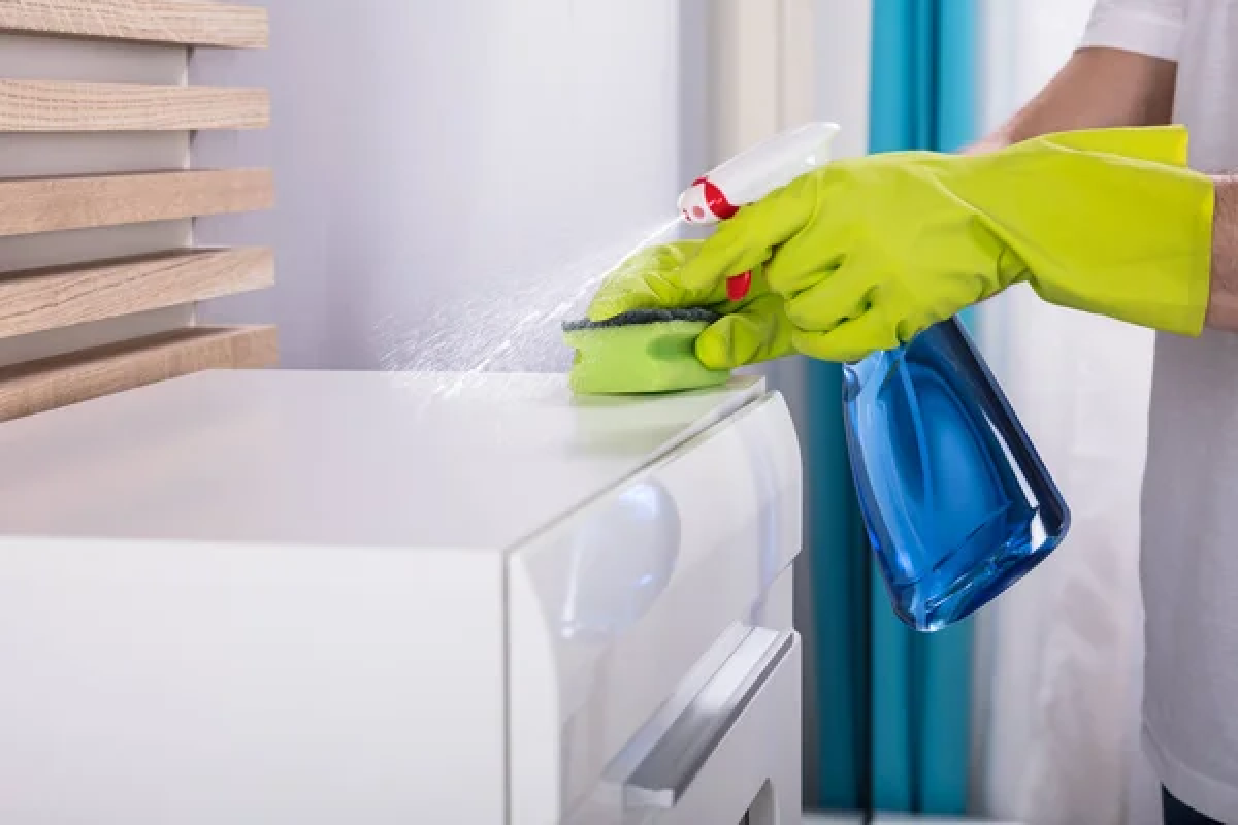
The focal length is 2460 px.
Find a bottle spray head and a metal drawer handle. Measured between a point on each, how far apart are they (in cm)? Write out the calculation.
Bottle spray head: pixel (756, 180), depth ≈ 130.6 cm
Metal drawer handle: pixel (706, 722), depth ≈ 124.7 cm
Difference across the image ≈ 28.2 cm
Depth difference = 130.6 - 124.7 = 5.9 cm
Straight-line distance = sqrt(difference across the image^2 + depth difference^2) = sqrt(28.2^2 + 5.9^2) = 28.8 cm
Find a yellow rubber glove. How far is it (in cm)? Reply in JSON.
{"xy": [970, 238], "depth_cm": 135.8}
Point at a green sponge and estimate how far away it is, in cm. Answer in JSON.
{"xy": [640, 353], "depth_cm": 135.0}
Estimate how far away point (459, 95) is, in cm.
200.0
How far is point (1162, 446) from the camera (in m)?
1.653
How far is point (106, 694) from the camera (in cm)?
105.3
